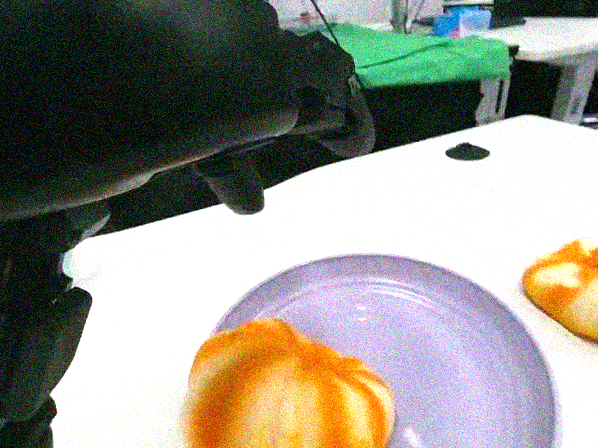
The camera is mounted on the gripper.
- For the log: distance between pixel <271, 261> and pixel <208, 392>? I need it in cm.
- approximately 19.5 cm
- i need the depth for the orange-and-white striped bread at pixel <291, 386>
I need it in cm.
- approximately 16.5 cm
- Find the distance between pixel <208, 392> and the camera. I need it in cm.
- approximately 16.7 cm
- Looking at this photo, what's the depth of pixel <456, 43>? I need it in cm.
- approximately 74.1 cm
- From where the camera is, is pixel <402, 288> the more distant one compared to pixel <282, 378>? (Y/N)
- Y
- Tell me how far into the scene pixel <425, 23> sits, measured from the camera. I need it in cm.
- approximately 137.4 cm
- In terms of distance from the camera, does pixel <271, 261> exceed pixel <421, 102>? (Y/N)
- N
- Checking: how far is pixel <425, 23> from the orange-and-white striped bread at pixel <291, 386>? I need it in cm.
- approximately 154.3 cm
